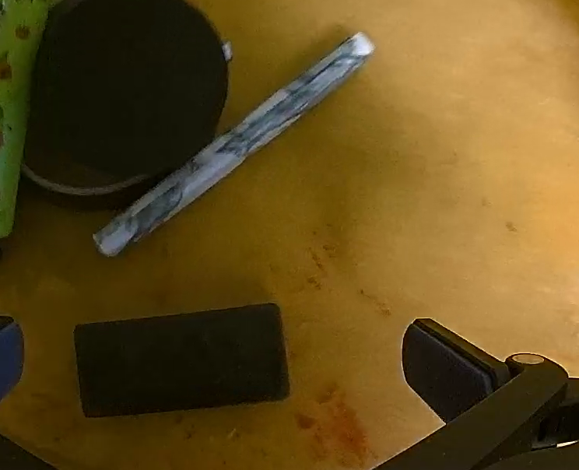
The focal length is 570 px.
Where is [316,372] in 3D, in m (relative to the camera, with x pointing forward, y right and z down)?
(0.200, 0.010, 0.048)

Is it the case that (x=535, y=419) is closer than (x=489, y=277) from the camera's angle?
Yes

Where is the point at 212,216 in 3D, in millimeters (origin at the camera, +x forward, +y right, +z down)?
(206, -27, -6)

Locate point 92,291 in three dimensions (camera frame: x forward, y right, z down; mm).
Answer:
(199, -69, 21)

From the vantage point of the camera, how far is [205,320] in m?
0.185

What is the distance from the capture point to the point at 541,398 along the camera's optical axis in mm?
81

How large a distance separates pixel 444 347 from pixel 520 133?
0.126 m

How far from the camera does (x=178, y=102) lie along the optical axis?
16.6cm

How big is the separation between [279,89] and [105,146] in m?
0.077

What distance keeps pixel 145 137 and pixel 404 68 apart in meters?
0.107

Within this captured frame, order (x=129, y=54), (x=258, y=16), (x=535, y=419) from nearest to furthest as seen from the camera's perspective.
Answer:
(x=535, y=419) → (x=129, y=54) → (x=258, y=16)

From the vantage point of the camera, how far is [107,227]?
0.187m

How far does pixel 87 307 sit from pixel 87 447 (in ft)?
0.168

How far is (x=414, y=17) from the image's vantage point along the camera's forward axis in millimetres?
222

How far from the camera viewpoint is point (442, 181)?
212mm

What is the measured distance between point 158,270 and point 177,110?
6.2 centimetres

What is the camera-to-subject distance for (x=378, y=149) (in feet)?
0.698

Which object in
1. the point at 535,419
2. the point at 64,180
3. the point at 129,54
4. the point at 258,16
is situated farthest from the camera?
the point at 258,16

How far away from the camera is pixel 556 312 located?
0.679ft

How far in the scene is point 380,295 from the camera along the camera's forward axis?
0.205 metres

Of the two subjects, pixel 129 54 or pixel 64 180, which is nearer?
pixel 129 54

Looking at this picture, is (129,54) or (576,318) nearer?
(129,54)

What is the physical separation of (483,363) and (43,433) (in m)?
0.157
